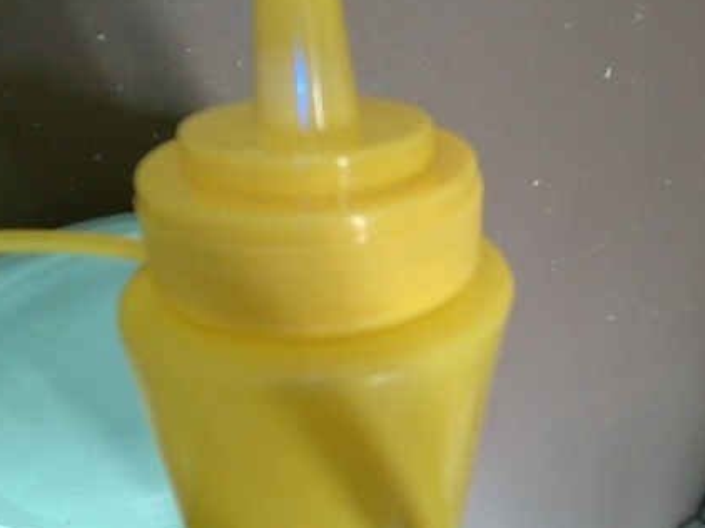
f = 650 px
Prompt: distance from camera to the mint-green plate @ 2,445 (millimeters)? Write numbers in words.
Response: two hundred twenty-five millimetres

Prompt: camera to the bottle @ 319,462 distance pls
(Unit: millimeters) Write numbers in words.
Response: sixty-six millimetres

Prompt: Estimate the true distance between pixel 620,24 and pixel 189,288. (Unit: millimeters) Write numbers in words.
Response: two hundred eleven millimetres

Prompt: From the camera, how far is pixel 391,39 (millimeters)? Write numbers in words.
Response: one hundred ninety-six millimetres

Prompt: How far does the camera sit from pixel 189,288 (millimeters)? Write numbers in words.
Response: sixty-five millimetres

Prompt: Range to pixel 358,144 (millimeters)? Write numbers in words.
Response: sixty-seven millimetres

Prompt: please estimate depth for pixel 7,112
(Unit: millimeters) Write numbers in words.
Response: one hundred sixty-eight millimetres

